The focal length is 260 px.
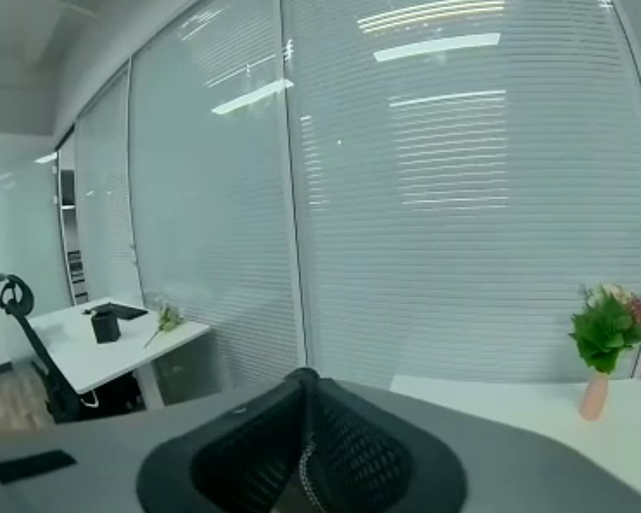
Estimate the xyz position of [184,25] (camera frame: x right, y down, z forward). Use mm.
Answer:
(-733, -1252, 1029)

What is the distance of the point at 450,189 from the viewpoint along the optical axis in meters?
0.677

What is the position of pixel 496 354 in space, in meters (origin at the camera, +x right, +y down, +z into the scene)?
(0.522, 0.292, 0.664)

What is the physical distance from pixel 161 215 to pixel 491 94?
150.5 cm

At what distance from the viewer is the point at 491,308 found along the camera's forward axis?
663 millimetres

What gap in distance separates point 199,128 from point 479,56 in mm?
1114

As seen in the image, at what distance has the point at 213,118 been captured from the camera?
1004 mm

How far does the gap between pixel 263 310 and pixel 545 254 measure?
972 millimetres

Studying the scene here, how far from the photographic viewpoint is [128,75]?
1.286 metres

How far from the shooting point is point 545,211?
57.2cm

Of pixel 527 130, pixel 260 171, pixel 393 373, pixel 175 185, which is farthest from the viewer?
pixel 175 185

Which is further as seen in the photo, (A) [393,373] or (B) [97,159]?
(B) [97,159]

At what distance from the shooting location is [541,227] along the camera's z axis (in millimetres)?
581

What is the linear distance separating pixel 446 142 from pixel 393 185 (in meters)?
0.198

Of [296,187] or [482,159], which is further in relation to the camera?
[296,187]

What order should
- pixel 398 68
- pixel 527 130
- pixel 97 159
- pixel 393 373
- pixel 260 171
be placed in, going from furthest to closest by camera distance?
pixel 97 159 → pixel 260 171 → pixel 393 373 → pixel 398 68 → pixel 527 130

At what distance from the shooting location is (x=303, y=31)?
2.558 ft

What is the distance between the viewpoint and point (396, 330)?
2.611ft

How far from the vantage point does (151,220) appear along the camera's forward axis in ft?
4.295

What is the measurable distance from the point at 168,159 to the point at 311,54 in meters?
0.872

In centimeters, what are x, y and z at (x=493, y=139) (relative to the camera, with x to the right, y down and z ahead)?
(47.4, -32.1, 60.6)

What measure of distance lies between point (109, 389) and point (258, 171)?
1365 mm
